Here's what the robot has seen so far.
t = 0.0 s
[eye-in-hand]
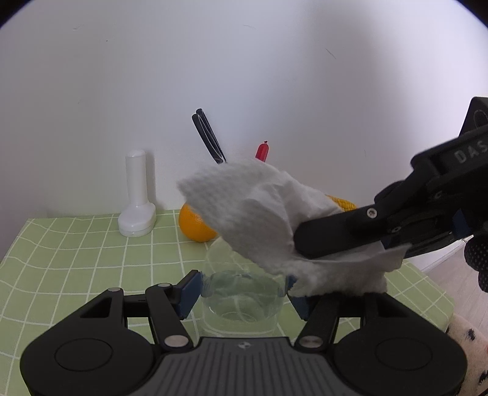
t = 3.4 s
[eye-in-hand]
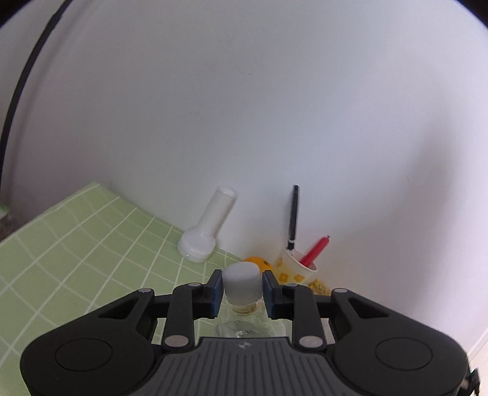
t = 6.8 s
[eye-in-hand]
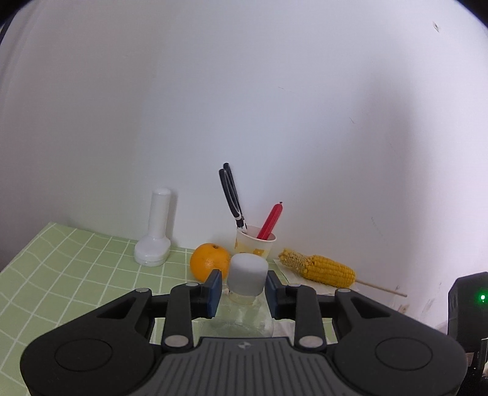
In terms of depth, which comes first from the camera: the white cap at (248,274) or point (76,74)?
white cap at (248,274)
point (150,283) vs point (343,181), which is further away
point (343,181)
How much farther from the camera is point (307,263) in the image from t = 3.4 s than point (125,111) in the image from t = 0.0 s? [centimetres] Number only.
9.5
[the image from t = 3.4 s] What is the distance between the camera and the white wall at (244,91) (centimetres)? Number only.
31.3
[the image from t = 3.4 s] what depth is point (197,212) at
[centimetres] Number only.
37.6
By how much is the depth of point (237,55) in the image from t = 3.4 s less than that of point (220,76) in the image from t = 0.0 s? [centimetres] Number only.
6.4
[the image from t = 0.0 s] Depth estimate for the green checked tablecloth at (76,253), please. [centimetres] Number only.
28.4
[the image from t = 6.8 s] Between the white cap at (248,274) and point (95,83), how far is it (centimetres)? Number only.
40.3
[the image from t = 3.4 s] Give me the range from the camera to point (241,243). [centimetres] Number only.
39.9
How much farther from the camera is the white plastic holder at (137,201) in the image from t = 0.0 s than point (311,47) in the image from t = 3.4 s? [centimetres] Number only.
9.1
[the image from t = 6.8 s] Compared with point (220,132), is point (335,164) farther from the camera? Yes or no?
yes
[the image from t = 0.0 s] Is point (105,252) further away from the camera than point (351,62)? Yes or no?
no
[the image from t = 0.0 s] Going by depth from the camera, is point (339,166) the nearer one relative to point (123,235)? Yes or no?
no
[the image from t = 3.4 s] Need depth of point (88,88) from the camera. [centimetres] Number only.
28.2
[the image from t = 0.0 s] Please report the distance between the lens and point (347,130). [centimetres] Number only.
49.5
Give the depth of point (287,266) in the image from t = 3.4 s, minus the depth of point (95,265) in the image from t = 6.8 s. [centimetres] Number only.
12.4
